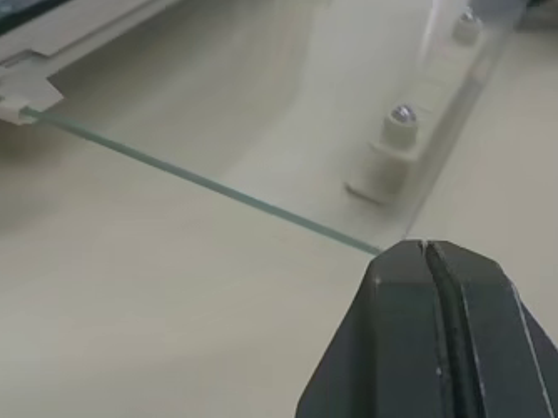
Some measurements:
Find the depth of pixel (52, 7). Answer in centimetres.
26.2
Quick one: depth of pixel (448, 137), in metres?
0.272
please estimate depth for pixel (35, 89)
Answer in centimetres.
22.6
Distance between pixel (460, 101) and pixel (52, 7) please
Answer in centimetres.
17.1
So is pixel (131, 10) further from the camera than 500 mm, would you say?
no
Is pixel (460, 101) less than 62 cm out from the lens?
yes
